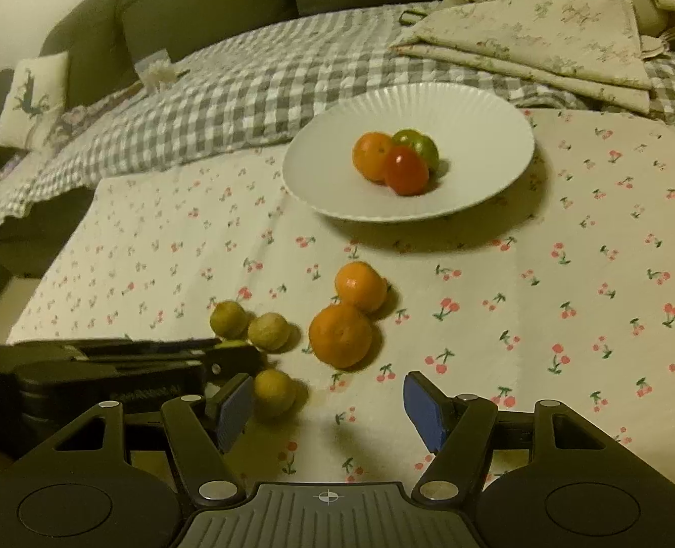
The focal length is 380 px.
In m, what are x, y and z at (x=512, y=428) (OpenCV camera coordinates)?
(0.043, 0.037, 0.080)

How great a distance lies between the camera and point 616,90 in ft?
0.888

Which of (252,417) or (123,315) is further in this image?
(123,315)

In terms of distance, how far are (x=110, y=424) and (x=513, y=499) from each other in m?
0.084

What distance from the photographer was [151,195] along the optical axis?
460 mm

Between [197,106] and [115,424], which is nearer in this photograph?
[115,424]

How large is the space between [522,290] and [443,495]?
0.193 metres

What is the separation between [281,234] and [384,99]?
18.2 centimetres

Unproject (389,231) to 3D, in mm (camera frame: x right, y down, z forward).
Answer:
(40, -32, 283)

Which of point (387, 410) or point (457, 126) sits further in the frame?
point (457, 126)

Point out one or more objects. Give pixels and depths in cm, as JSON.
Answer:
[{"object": "yellow fruit", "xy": [275, 393], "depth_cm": 20.3}, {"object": "white plate", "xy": [491, 122], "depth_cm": 29.5}]

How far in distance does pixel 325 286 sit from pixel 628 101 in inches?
13.81

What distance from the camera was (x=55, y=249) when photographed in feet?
2.607

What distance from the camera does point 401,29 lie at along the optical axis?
496 mm

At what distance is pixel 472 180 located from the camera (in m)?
0.271

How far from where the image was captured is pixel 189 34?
0.825m

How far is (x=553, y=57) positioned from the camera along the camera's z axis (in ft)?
1.039

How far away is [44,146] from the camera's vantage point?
2.992ft
